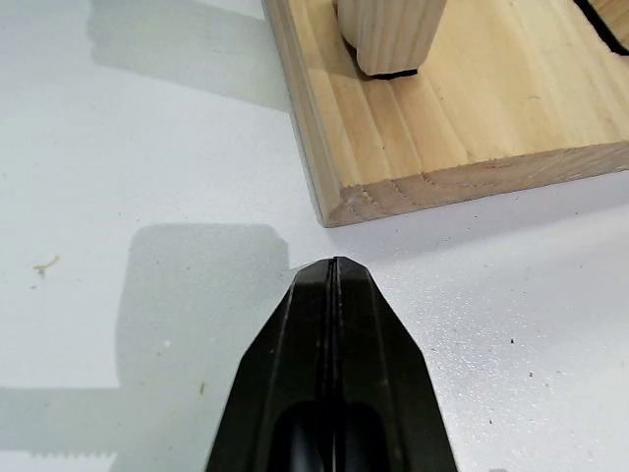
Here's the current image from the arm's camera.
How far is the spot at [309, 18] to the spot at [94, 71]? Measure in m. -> 0.089 metres
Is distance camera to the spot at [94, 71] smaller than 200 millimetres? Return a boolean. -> True
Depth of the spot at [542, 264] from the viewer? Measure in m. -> 0.115 metres
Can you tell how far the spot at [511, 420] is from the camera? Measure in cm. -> 9.6 centimetres
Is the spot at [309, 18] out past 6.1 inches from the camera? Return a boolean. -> False
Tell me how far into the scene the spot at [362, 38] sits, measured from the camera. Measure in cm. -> 9.2 centimetres
